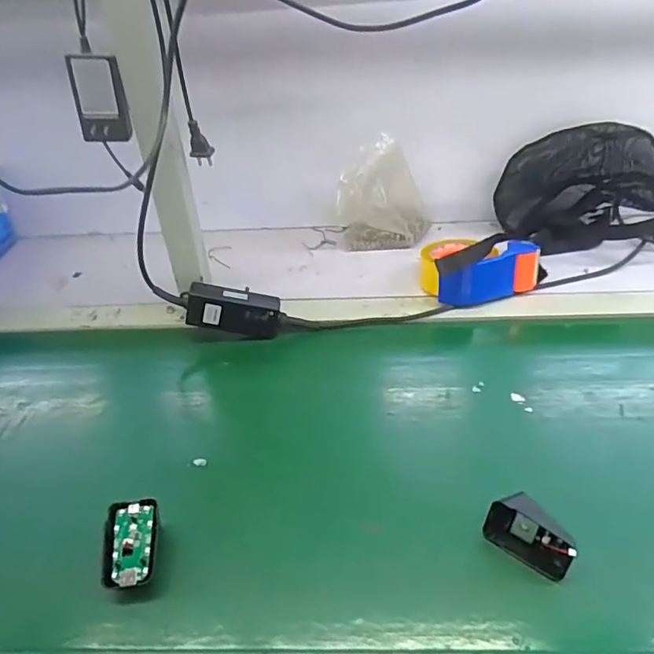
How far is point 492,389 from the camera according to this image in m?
0.592

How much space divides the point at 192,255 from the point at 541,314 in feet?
1.565

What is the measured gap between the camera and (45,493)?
2.140 feet

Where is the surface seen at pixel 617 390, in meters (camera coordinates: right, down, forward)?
(0.327, 0.071, 0.582)

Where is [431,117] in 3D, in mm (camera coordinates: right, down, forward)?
(193, -389, 960)

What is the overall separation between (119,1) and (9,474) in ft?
1.712

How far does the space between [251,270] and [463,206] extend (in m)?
0.451

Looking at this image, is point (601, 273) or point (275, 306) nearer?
point (275, 306)

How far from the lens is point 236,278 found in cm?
80.5

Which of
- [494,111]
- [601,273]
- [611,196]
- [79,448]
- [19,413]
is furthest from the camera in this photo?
[494,111]

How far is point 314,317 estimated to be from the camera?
2.281 ft

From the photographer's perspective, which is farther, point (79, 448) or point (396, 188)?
point (396, 188)

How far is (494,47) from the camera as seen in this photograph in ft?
2.983

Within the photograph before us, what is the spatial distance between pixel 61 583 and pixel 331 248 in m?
0.632

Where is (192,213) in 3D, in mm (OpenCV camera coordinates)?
(-166, -140, 638)

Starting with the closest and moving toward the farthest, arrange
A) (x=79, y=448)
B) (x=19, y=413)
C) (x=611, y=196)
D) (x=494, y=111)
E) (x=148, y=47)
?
(x=148, y=47)
(x=19, y=413)
(x=79, y=448)
(x=611, y=196)
(x=494, y=111)

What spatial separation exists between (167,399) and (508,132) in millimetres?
780

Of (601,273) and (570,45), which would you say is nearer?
(601,273)

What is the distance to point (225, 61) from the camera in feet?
2.578

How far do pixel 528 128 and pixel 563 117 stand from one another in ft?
0.219

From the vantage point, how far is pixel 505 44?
35.56 inches

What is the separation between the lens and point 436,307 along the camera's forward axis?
71.5cm

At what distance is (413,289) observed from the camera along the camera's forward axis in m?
0.782
